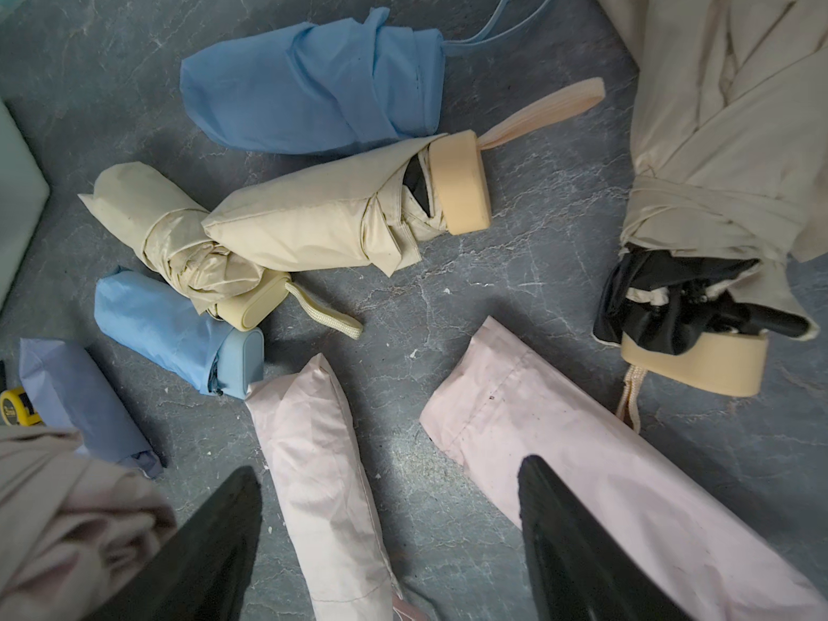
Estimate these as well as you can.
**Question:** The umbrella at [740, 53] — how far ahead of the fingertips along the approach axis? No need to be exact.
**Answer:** Roughly 4in

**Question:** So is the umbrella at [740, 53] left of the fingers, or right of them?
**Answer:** Right

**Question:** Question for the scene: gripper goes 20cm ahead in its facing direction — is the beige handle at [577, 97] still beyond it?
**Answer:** No

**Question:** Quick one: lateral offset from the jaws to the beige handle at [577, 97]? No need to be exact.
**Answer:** Right by 3in

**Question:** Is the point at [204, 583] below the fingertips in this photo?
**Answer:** Yes

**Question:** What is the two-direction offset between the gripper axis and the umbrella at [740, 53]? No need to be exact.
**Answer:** Right by 5in, up by 4in

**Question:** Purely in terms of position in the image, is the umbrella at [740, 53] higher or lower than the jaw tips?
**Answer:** Higher

